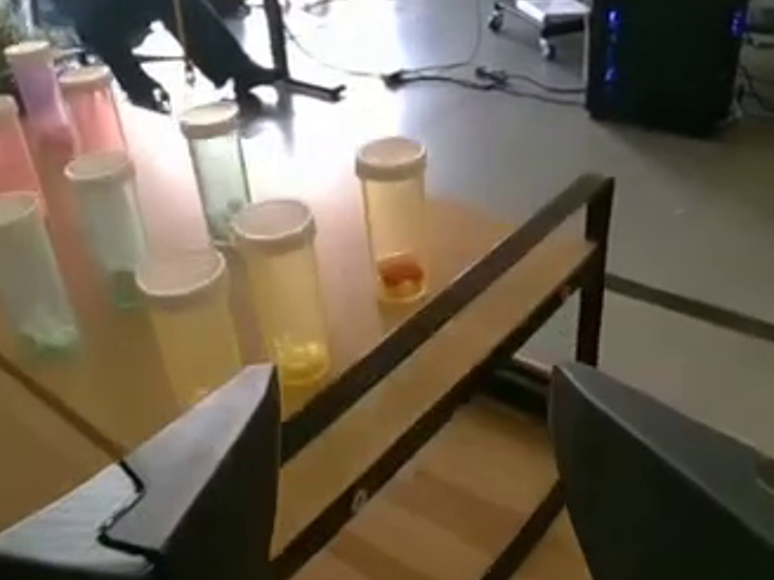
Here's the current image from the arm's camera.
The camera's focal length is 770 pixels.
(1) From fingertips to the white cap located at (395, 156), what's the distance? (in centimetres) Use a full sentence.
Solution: The white cap located at (395, 156) sits 17.6 centimetres from the gripper's fingertips.
